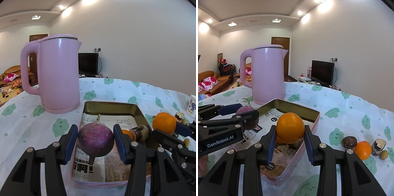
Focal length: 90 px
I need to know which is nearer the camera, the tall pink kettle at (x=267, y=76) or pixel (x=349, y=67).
the tall pink kettle at (x=267, y=76)
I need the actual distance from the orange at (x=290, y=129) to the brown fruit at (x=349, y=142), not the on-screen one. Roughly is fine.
16 centimetres
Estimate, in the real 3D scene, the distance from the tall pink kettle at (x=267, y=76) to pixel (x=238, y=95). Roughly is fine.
19 centimetres
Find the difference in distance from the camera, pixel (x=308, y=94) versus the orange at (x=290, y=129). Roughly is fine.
30 centimetres
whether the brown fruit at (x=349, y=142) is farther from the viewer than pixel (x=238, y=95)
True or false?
false
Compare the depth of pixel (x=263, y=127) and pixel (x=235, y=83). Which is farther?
pixel (x=235, y=83)
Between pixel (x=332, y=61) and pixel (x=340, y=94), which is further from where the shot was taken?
pixel (x=332, y=61)
